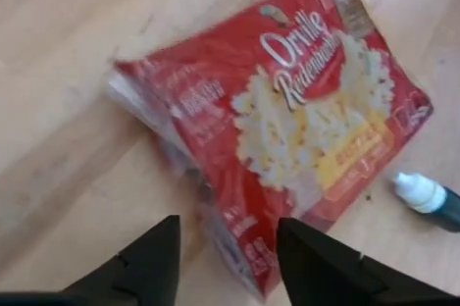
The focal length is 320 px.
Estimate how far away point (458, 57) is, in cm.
21.9
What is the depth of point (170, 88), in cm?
10.7
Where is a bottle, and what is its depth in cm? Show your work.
Pixel: (429, 197)
Opposite edges: (423, 216), (443, 187)
Size in pixels = √((443 − 423)² + (216 − 187)²) = 35 px
Physical size ≈ 1.7 cm
Distance = focal length × physical size ÷ size in pixels = 320 × 1.7 ÷ 35 = 15.5 cm
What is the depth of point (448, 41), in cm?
21.9
